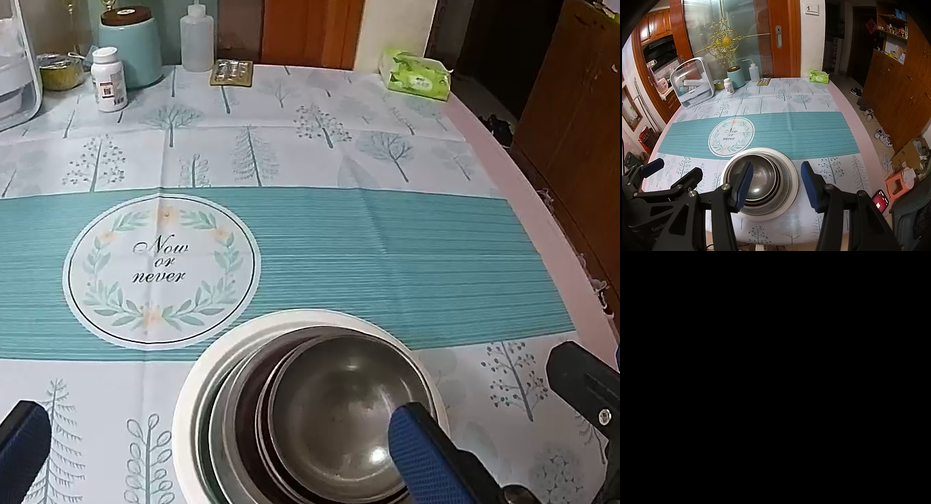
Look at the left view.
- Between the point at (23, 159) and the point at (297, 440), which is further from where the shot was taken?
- The point at (23, 159).
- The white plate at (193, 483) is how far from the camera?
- 25.6 centimetres.
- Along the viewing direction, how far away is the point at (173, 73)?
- 70.1 centimetres.
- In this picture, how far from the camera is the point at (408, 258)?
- 47.2 centimetres.
